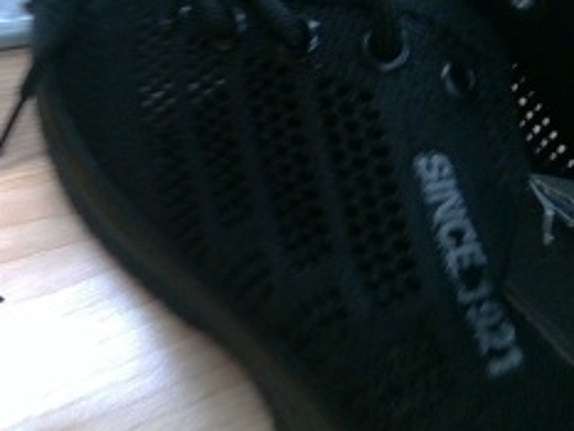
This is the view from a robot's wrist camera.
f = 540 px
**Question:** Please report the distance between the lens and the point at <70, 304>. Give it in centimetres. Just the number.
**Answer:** 15.2

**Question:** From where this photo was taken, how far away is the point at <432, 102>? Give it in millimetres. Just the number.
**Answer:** 134

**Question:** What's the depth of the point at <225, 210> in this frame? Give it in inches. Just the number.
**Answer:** 5.2

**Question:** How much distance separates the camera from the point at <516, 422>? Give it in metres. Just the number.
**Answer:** 0.117

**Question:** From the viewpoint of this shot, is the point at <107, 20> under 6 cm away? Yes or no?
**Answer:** No.

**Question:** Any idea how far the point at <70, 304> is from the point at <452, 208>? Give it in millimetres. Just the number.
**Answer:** 108

